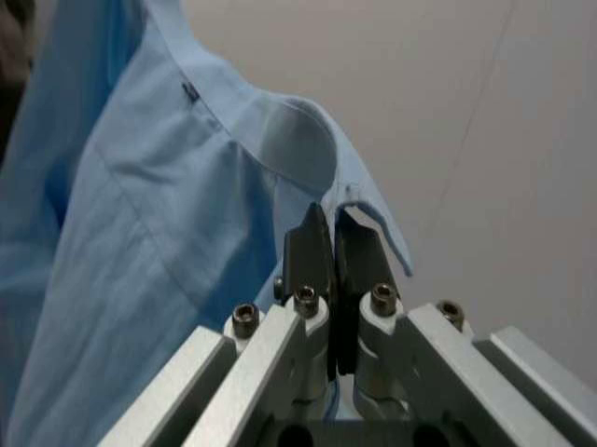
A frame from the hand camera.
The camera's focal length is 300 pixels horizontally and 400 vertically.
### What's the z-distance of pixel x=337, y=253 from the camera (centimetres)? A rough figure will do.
11 centimetres

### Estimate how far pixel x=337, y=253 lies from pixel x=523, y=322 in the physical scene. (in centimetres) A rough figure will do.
51 centimetres

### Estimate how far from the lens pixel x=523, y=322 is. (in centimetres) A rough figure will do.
47 centimetres

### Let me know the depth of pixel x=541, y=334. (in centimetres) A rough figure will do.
46 centimetres

